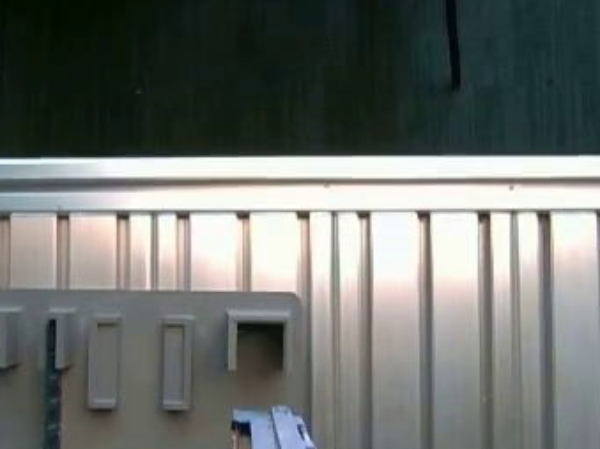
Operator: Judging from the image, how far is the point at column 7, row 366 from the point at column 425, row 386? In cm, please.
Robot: Around 26.7 centimeters, point to point.
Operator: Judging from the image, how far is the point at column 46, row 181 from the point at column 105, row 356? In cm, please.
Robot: Around 12.1 centimeters, point to point.
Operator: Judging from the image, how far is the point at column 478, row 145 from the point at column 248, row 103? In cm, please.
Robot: Around 41.3 centimeters, point to point.
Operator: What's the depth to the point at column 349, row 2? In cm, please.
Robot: Looks like 128.9 centimeters.
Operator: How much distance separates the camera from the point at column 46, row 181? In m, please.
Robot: Roughly 0.447 meters from the viewpoint.
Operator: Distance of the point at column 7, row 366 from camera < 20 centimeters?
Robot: No
